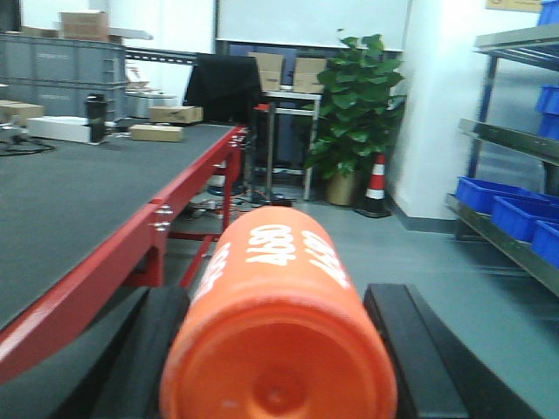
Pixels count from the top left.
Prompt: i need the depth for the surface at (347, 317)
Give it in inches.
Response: 3.3 in

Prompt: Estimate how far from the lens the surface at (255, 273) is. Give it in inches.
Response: 3.9 in

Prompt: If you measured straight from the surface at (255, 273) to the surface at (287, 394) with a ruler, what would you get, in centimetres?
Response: 2.6 cm

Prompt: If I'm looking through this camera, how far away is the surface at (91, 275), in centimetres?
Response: 75.7 cm

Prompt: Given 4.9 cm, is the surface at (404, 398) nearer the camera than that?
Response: no

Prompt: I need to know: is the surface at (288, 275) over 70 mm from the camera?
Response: yes

